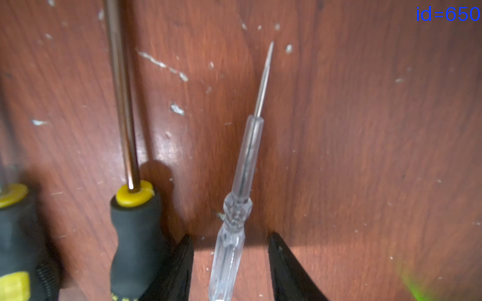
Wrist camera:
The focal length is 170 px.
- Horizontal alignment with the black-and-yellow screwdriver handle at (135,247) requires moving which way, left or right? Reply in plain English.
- Relative to the gripper, the black-and-yellow screwdriver handle at (135,247) is on the left.
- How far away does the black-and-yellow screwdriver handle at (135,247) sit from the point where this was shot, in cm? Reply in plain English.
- The z-distance from the camera to the black-and-yellow screwdriver handle at (135,247) is 7.1 cm.
